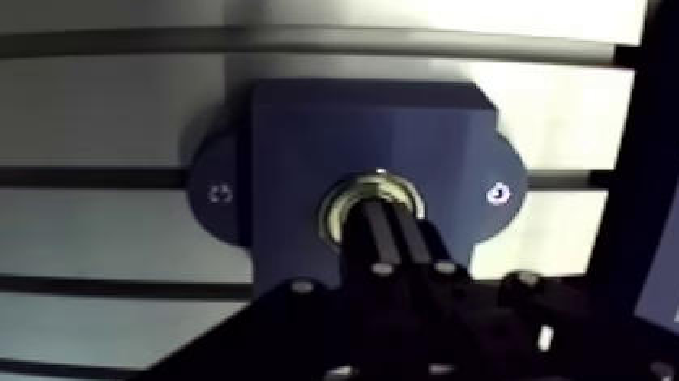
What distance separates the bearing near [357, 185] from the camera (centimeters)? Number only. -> 18.7
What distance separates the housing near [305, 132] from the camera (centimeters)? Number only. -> 18.1
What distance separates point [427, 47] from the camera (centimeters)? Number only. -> 20.2
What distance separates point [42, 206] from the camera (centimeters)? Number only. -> 21.2
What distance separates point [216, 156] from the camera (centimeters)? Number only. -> 19.9
